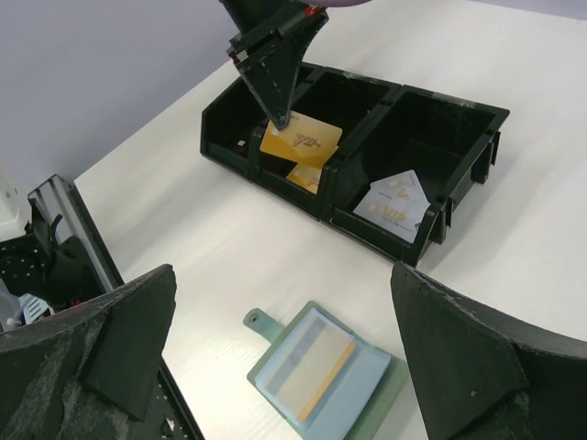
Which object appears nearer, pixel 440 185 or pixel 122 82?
pixel 440 185

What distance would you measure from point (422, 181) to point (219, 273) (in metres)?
0.271

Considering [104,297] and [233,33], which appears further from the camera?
[233,33]

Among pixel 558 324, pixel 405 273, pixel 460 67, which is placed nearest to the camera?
pixel 405 273

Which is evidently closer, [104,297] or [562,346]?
[562,346]

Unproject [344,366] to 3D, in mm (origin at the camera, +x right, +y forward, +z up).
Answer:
(47, 331, -133)

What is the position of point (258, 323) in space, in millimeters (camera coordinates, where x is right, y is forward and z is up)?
(-36, 363, -101)

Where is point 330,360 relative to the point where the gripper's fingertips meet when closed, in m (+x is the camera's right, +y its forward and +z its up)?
(0.039, 0.189, -0.110)

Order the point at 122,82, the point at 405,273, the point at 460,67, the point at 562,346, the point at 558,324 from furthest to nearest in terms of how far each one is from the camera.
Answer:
the point at 122,82 > the point at 460,67 > the point at 558,324 > the point at 405,273 > the point at 562,346

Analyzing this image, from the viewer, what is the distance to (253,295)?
16.41 inches

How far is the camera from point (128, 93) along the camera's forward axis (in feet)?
2.358

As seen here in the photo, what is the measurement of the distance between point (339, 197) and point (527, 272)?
19.7 cm

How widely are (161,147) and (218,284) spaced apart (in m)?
0.326

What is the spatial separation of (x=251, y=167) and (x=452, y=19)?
1.395 ft

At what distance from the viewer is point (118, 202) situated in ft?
1.952

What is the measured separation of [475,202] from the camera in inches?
15.50

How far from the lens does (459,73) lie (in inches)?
20.10

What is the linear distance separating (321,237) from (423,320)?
317 mm

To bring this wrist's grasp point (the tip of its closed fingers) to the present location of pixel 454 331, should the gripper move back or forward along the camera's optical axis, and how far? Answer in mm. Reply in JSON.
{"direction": "back", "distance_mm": 55}

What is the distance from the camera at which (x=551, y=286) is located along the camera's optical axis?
32.4cm

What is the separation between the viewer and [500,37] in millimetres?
525

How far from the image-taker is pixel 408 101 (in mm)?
416

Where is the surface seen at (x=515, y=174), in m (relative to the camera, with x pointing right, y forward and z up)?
(0.248, 0.397, 0.054)

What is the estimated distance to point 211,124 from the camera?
0.526 m

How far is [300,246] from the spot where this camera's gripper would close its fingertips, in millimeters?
285

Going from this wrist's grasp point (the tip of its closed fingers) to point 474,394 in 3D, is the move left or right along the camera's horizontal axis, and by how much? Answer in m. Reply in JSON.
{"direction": "right", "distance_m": 0.047}
